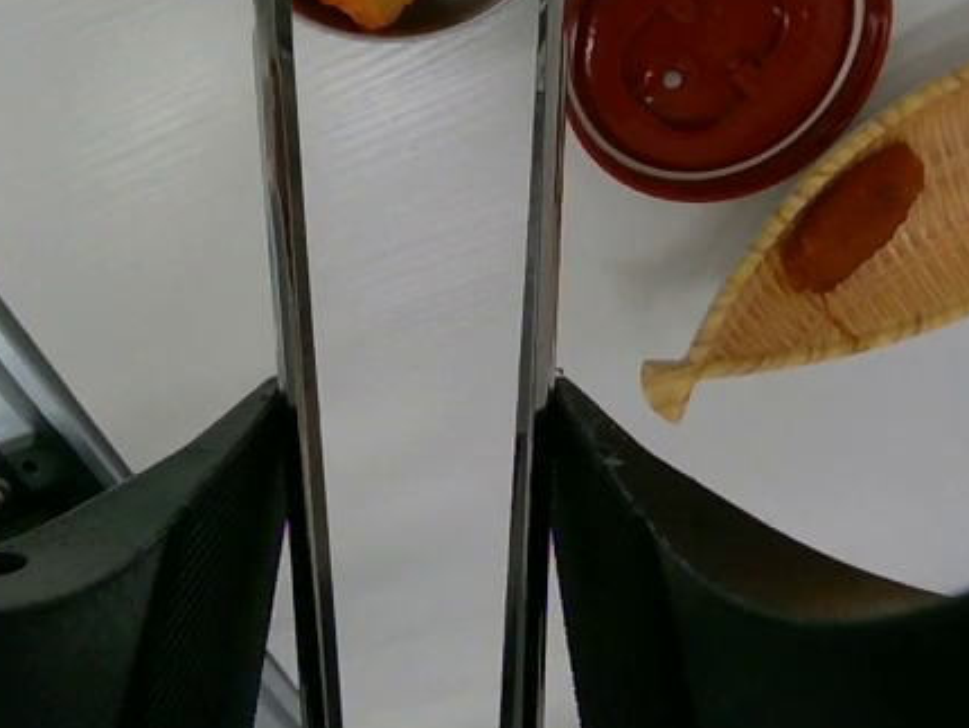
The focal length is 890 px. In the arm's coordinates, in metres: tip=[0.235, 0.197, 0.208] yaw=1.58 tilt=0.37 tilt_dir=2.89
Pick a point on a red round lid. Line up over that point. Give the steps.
Red round lid: pixel (731, 3)
Spot straight below the gripper: (368, 58)
Offset right in the image ≈ 0.126 m
Offset up in the image ≈ 0.021 m
Image right, in the arm's axes = (cos(yaw), sin(yaw)) = (cos(1.58), sin(1.58)) = (-0.009, 1.000)
Image up, in the arm's axes = (-sin(yaw), cos(yaw)) = (-1.000, -0.009)
Move = offset right * image right + offset up * image up = 0.126 * (-0.009, 1.000) + 0.021 * (-1.000, -0.009) = (-0.022, 0.126) m
New position = tip + move = (0.235, 0.197) + (-0.022, 0.126) = (0.213, 0.323) m
Length of the move = sqrt((-0.022)^2 + 0.126^2) = 0.128 m
Lined up to begin with (within 0.02 m)? 0.128 >= 0.02, so no
